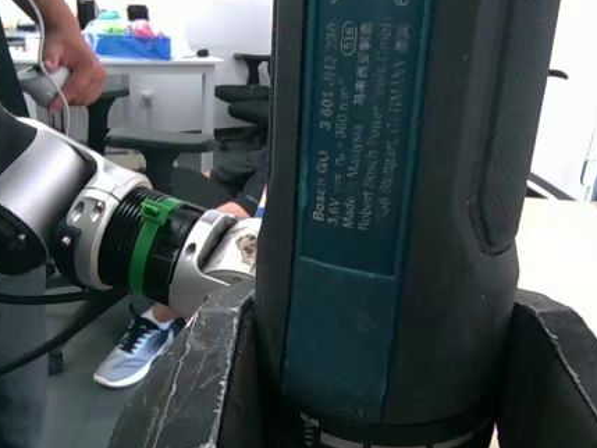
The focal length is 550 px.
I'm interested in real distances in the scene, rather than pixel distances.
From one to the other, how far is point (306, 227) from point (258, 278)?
0.043 ft

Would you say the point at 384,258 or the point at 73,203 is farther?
the point at 73,203

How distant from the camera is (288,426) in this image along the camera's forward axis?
3.09 inches

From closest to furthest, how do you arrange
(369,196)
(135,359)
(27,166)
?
(369,196)
(27,166)
(135,359)

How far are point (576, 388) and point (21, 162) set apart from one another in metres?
0.281

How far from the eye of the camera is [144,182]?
0.984ft

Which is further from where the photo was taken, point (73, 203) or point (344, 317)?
point (73, 203)

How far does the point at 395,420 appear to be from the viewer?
7.2cm

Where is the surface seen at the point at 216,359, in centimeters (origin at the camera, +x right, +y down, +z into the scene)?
(-1.0, 1.7, 6.8)

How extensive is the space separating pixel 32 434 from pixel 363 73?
0.971 meters

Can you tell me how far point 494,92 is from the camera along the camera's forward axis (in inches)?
2.36

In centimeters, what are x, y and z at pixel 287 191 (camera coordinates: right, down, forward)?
(-0.1, -0.4, 6.8)

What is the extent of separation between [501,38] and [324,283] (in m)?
0.035

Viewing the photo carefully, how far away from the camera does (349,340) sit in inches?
2.73

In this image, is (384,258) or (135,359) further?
(135,359)

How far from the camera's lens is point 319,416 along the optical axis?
7.5 centimetres

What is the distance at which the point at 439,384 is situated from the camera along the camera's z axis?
0.233 ft

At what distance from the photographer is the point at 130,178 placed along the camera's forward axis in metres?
0.297

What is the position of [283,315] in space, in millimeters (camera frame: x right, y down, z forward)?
(-2, 12, 73)

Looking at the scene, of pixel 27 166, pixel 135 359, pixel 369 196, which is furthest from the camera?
pixel 135 359

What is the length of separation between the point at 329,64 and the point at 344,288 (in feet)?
0.087

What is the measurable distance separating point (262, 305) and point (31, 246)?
0.239 m

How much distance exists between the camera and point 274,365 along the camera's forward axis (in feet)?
0.250
